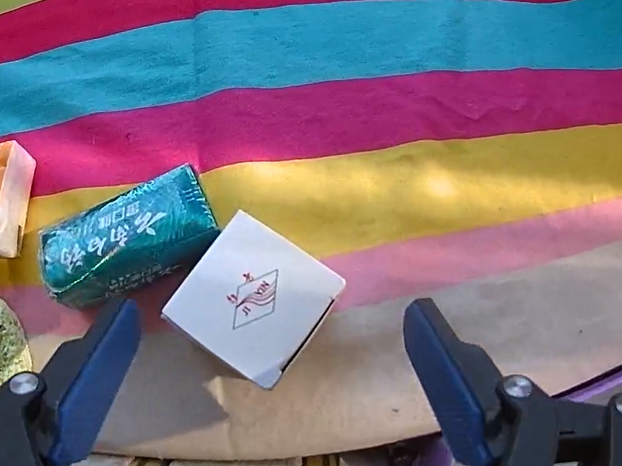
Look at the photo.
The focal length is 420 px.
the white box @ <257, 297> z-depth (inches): 5
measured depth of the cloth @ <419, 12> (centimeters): 22
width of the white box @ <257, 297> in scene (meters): 0.04
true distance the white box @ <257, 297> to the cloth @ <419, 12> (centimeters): 20
